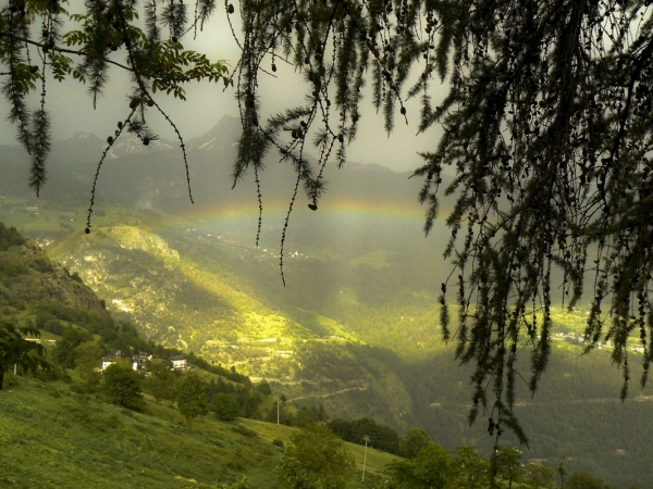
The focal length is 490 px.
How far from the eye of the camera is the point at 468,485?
9.38 metres

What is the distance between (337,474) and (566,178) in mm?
31157

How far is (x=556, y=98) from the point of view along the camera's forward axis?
205 centimetres

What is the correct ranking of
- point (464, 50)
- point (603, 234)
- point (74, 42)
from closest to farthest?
point (603, 234) → point (464, 50) → point (74, 42)

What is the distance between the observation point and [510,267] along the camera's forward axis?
1891mm

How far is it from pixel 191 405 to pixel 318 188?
1582 inches

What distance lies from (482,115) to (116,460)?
27.9m

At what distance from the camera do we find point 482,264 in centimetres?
195

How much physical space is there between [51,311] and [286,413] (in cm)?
4222

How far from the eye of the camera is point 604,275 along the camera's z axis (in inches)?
82.9

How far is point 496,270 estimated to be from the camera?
189 centimetres

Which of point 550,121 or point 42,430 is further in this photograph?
point 42,430

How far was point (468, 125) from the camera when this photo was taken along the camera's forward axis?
2.14 m

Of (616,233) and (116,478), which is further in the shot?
(116,478)

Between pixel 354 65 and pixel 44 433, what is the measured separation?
26.8m

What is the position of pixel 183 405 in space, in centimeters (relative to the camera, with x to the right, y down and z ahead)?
(-1120, 1260, 3802)

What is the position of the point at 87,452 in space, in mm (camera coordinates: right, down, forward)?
(-11686, 10173, 23698)

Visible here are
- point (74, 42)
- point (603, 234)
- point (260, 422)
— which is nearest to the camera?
point (603, 234)

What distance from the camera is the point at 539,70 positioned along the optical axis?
2.20 m

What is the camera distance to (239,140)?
5.12ft

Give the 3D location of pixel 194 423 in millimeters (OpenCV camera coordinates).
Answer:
(-11194, 15097, 41179)

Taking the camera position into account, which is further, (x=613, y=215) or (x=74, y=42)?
(x=74, y=42)

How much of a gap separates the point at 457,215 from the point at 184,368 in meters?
81.1
